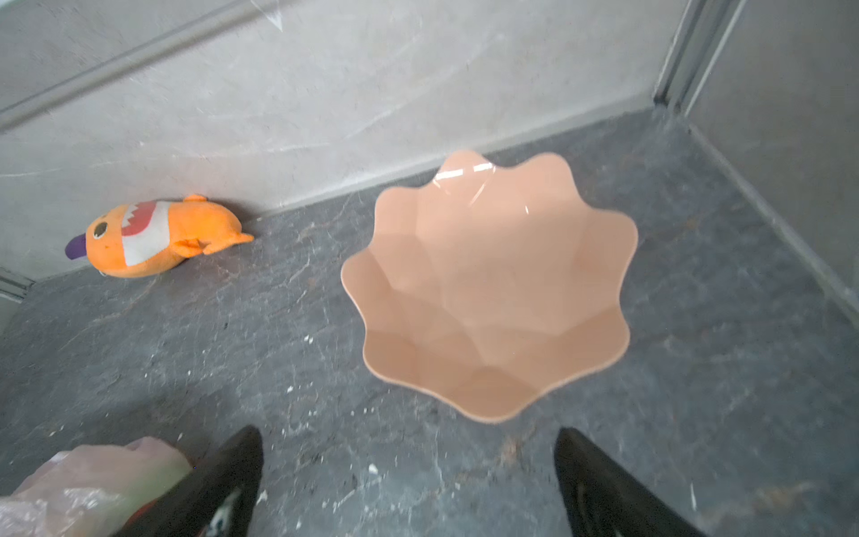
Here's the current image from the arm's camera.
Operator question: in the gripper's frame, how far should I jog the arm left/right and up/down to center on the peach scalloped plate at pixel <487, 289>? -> 7.6 centimetres to the right, then 7.6 centimetres down
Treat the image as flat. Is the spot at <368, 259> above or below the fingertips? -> above
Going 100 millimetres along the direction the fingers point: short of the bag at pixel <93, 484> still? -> no
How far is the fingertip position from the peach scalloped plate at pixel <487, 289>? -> roughly 24.5 centimetres
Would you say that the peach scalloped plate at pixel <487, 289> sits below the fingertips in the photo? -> no
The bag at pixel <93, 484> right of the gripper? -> no
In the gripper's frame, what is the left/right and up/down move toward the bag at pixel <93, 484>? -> 25.7 centimetres to the left, then 16.2 centimetres down
